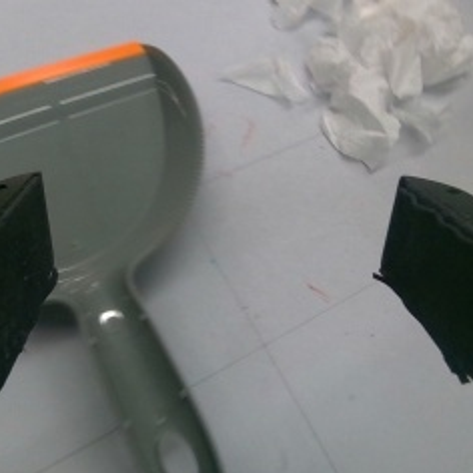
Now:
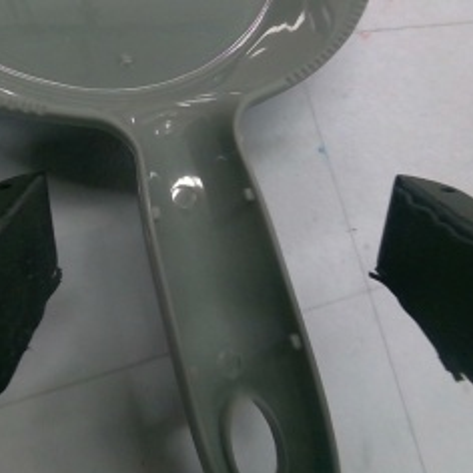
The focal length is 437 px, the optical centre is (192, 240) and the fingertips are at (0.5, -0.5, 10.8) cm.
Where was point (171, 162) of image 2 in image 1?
[99, 306]
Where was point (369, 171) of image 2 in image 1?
[250, 265]
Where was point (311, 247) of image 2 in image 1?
[217, 327]
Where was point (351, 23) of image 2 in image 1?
[195, 181]
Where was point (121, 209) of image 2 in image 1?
[70, 347]
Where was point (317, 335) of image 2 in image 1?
[232, 383]
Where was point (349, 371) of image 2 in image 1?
[260, 404]
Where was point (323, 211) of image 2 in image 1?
[221, 301]
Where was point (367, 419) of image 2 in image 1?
[280, 435]
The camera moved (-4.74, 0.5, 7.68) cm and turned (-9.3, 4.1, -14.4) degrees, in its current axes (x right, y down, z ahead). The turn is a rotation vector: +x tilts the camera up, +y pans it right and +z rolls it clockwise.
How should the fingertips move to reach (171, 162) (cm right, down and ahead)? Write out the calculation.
Same point in image 1: (99, 306)
Lens distortion: small
Corrected for the turn = (99, 306) rotated by (9.3, -4.1, 14.4) degrees = (62, 206)
Parallax in x = 62 − 171 = -109 px
Pixels from centre = 62 − 192 = -130 px
Depth = (focal length × move right − pixels from centre × move ahead) ÷ parallax = (437 × (-4.74) − (-130) × 7.68) ÷ (-109) = (-2071.38 − (-998.4)) ÷ (-109) = -1072.98 ÷ (-109) = 9.8 cm
Right of the camera = (x − centre x) × depth ÷ focal length = (171 − 192) × 9.8 ÷ 437 = -0.5 cm
Down from the camera = (y − centre y) × depth ÷ focal length = (162 − 240) × 9.8 ÷ 437 = -1.7 cm
From the fingertips = (right, down, depth) − fingertips = (-0.5, -1.7, 9.8) − (0.5, -0.5, 10.8) = (-1.0, -1.2, -1.0) cm
Between the fingers? maybe
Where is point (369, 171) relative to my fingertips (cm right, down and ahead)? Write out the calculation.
Same point in image 1: (250, 265)
Lens distortion: small
Corrected for the turn = (250, 265) rotated by (9.3, -4.1, 14.4) degrees = (220, 204)
Parallax in x = 220 − 369 = -149 px
Pixels from centre = 220 − 192 = 28 px
Depth = (focal length × move right − pixels from centre × move ahead) ÷ parallax = (437 × (-4.74) − 28 × 7.68) ÷ (-149) = (-2071.38 − 215.04) ÷ (-149) = -2286.42 ÷ (-149) = 15.3 cm
Right of the camera = (x − centre x) × depth ÷ focal length = (369 − 192) × 15.3 ÷ 437 = 6.2 cm
Down from the camera = (y − centre y) × depth ÷ focal length = (171 − 240) × 15.3 ÷ 437 = -2.4 cm
From the fingertips = (right, down, depth) − fingertips = (6.2, -2.4, 15.3) − (0.5, -0.5, 10.8) = (5.7, -1.9, 4.5) cm
Between the fingers? no
